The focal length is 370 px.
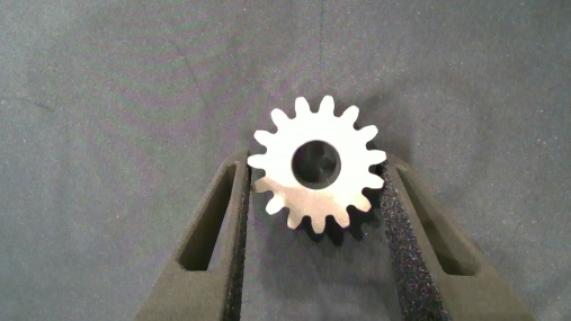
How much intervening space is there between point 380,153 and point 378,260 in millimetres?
48

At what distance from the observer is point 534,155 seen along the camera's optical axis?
0.135 m

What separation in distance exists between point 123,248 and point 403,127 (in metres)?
0.120

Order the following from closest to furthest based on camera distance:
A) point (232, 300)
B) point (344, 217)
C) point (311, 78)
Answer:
point (232, 300) → point (344, 217) → point (311, 78)

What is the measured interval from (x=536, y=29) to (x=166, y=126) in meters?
0.140

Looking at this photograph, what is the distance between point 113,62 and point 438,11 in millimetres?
122

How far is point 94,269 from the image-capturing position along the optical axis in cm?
14.7

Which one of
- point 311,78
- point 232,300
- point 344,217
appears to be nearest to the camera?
point 232,300

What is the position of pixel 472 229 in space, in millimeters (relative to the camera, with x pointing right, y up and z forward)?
(71, -26, 138)

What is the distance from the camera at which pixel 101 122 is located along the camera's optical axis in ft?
0.467

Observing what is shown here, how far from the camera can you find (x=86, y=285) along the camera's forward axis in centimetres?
14.7

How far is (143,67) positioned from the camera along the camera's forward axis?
0.460 ft

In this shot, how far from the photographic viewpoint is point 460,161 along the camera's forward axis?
0.136 meters

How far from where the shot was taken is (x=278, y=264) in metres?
0.142

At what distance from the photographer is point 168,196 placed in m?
0.143

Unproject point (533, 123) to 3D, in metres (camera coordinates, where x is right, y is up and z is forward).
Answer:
(0.091, 0.014, 0.134)

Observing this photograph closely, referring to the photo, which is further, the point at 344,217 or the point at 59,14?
the point at 59,14

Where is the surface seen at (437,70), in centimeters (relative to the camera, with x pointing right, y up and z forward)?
(5.5, 3.3, 13.4)

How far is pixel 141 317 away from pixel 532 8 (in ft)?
0.511

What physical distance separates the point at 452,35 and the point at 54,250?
0.176 meters

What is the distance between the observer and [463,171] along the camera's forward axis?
136mm

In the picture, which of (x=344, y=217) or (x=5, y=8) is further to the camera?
(x=5, y=8)
